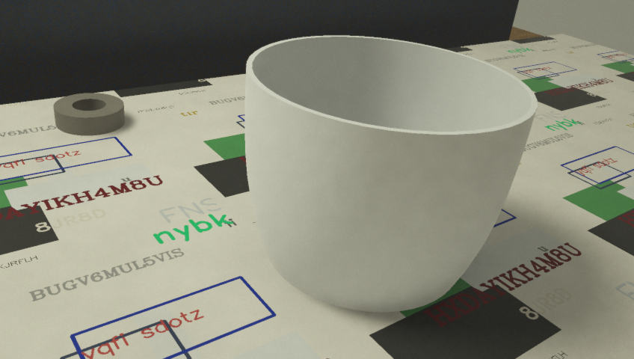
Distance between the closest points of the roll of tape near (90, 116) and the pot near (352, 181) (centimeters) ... 20.4
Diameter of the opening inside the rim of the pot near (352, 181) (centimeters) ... 17.9
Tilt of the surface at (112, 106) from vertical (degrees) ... 90
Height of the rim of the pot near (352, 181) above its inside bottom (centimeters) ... 13.4
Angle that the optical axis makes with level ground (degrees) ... 28
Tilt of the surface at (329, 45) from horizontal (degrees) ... 90
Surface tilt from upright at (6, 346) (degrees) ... 90
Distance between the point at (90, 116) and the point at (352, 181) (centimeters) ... 34.5
